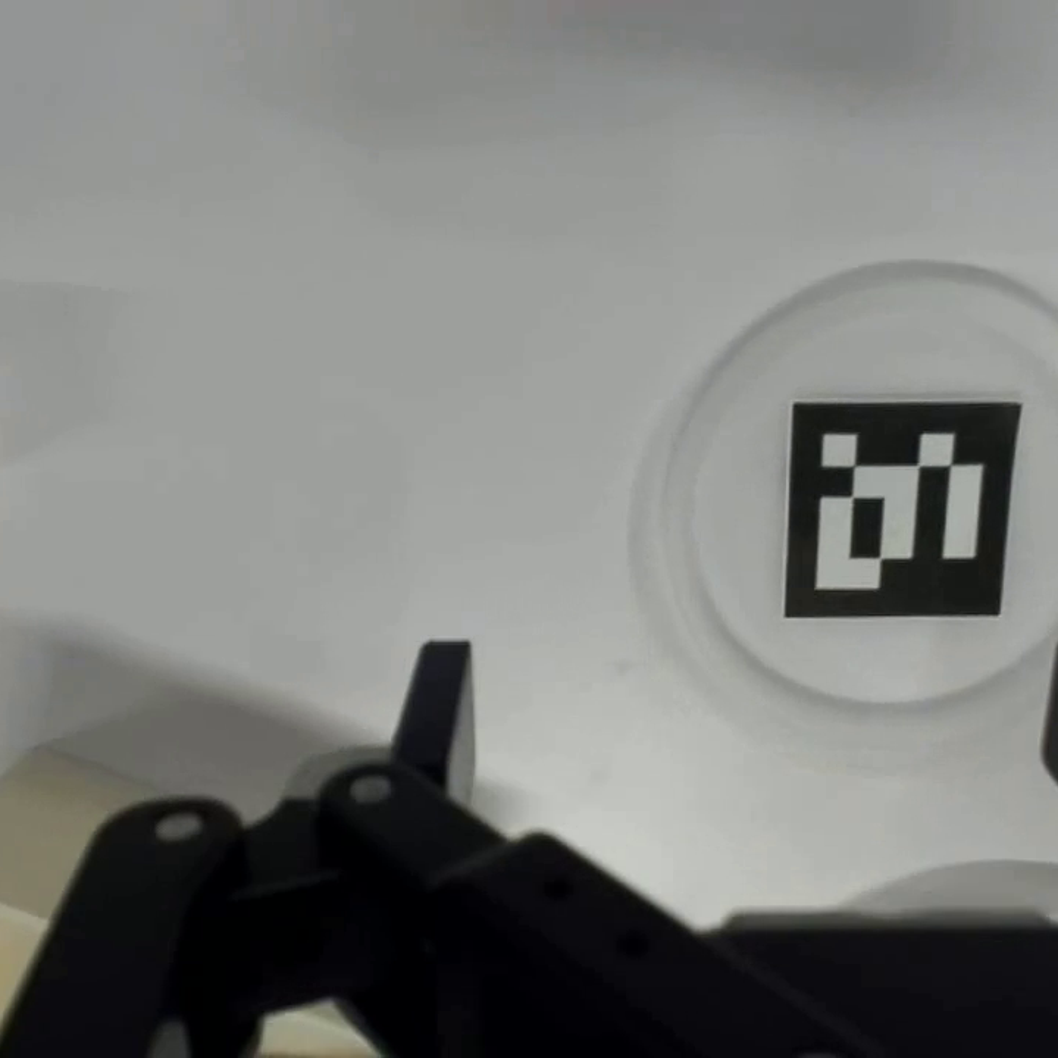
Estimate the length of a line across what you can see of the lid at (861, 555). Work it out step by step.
Actual size ≈ 12.8 cm
Edges: (739, 719), (1050, 303)
Apparent size = sqrt((1050 - 739)^2 + (719 - 303)^2) = 519 px
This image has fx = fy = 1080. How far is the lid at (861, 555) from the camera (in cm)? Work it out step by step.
Depth = focal length * actual size / apparent size = 1080 * 12.8 / 519 = 26.6 cm
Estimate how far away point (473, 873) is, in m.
0.093
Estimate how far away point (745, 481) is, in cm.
26.9
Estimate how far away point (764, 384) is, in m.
0.263
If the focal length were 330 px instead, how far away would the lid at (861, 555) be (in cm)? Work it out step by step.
Depth = focal length * actual size / apparent size = 330 * 12.8 / 519 = 8.1 cm
